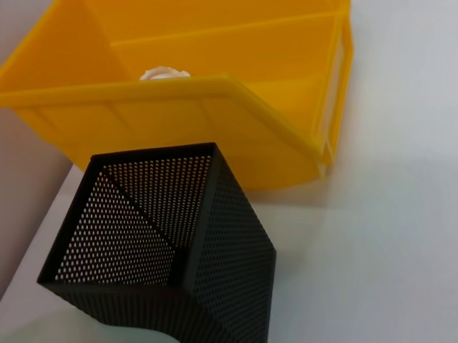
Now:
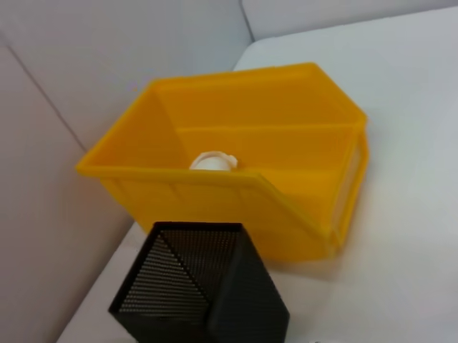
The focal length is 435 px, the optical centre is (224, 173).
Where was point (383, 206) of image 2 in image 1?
[373, 113]
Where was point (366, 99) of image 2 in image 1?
out of view
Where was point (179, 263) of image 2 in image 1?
[132, 206]
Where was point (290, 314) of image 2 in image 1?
[276, 252]
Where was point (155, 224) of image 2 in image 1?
[93, 157]
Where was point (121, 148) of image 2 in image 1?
[38, 68]
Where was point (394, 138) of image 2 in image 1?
[375, 33]
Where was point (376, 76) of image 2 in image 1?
out of view
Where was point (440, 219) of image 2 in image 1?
[443, 119]
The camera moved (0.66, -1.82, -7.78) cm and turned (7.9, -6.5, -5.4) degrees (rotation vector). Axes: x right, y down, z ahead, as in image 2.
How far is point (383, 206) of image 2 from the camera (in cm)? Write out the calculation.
In image 1: (373, 113)
Lens distortion: small
Corrected for the turn = (373, 113) rotated by (-7.9, 6.5, 5.4) degrees = (432, 189)
Parallax in x = 432 - 383 = 49 px
Pixels from centre = 432 - 224 = 208 px
Depth = (focal length * move right - pixels from centre * move ahead) / parallax = (435 * 0.66 - 208 * (-7.78)) / 49 = (287.1 - (-1618.24)) / 49 = 1905.34 / 49 = 38.9 cm
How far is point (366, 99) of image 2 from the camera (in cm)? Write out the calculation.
In image 1: out of view, so can't triangulate
Estimated depth ~ 51.5 cm
